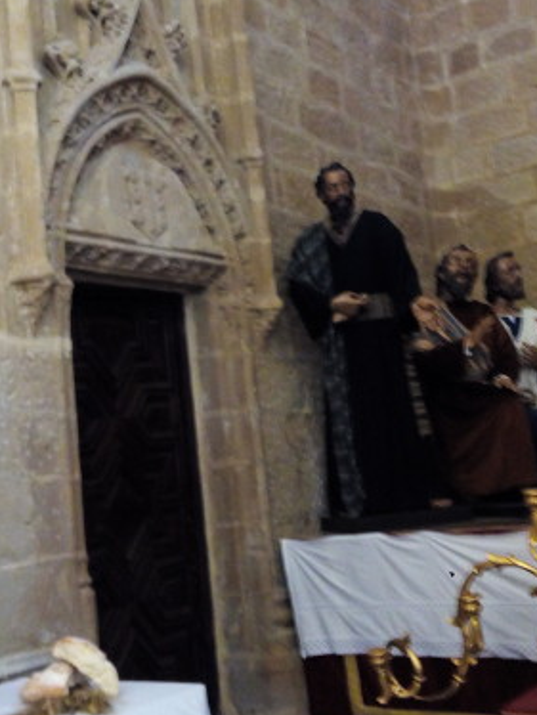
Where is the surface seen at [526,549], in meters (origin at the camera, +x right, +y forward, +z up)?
(0.97, 4.13, -0.72)

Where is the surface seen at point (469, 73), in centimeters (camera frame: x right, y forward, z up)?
(131, 702, 187)

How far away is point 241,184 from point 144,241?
0.79 meters

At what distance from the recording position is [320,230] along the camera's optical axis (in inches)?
200

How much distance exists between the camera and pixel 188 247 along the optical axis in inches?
181

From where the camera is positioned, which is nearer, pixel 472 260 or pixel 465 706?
pixel 465 706

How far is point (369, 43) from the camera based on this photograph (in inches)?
260

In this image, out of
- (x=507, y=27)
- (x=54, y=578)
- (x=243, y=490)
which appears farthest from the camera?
(x=507, y=27)

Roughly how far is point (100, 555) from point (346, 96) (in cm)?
326

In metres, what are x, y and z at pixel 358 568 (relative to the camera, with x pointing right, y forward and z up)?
(0.37, 4.49, -0.88)

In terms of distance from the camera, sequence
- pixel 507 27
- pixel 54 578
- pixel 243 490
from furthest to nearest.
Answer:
pixel 507 27 > pixel 243 490 > pixel 54 578

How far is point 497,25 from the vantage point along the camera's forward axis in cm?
699

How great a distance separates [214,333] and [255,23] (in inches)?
68.0

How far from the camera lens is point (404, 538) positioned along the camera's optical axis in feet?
14.3

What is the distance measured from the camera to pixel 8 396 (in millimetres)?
3580

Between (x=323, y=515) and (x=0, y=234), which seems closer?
(x=0, y=234)

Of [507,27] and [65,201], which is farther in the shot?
[507,27]

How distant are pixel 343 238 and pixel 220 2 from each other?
1.28m

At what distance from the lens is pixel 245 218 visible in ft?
16.1

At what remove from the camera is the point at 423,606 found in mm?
4290

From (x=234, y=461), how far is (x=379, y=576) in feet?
2.65

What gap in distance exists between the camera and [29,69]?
3.74m

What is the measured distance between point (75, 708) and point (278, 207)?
3393 millimetres
